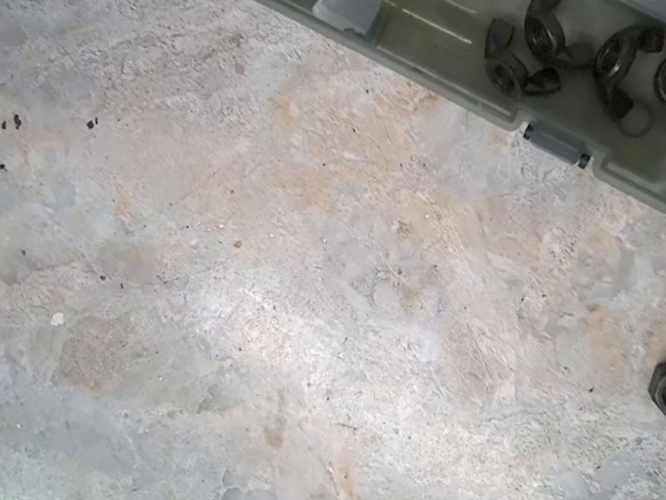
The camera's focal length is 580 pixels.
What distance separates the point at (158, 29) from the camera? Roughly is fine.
Roughly 0.31 m.

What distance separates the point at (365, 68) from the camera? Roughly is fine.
Roughly 0.27 m.

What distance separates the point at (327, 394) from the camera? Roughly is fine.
Roughly 0.30 m.

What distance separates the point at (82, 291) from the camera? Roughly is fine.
Roughly 0.35 m.

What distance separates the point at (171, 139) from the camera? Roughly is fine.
Roughly 0.32 m.

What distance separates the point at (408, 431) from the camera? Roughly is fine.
Roughly 0.29 m.

